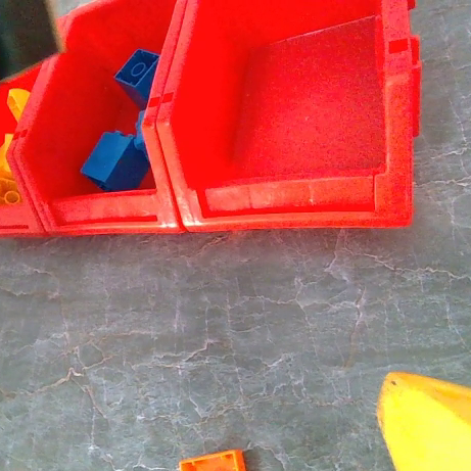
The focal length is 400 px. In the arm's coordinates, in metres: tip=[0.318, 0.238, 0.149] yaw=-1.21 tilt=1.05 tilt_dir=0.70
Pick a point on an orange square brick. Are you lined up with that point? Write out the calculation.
Orange square brick: at (219, 470)
Where the gripper would land if it went straight down: (313, 425)
Offset right in the image ~ -0.047 m
Offset up in the image ~ -0.019 m
Image right, in the arm's axes = (cos(yaw), sin(yaw)) = (cos(-1.21), sin(-1.21)) = (0.353, -0.936)
Image up, in the arm's axes = (-sin(yaw), cos(yaw)) = (0.936, 0.353)
Move = offset right * image right + offset up * image up = -0.047 * (0.353, -0.936) + (-0.019) * (0.936, 0.353) = (-0.034, 0.037) m
Goal = tip + move = (0.318, 0.238) + (-0.034, 0.037) = (0.284, 0.275) m
Length of the move = sqrt((-0.034)**2 + 0.037**2) = 0.050 m
Lined up (within 0.02 m)? 0.050 >= 0.02, so no
